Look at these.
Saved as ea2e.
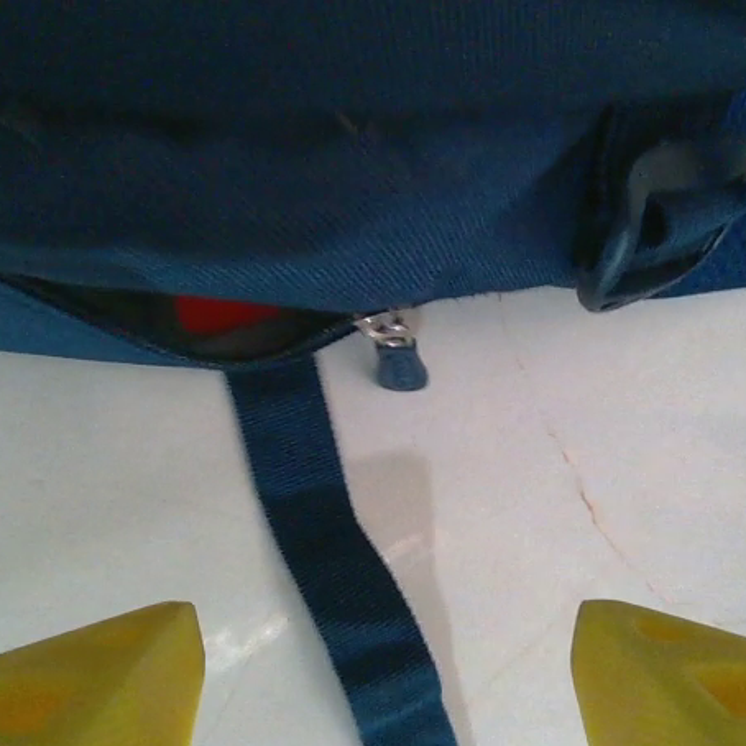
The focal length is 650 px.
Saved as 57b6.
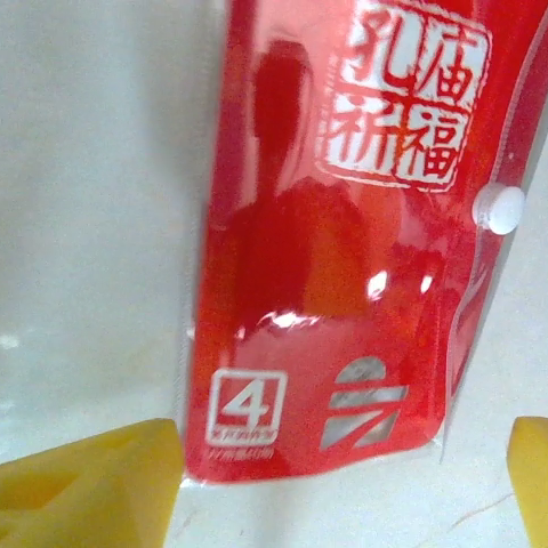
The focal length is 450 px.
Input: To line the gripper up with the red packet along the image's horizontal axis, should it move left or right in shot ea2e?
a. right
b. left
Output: b
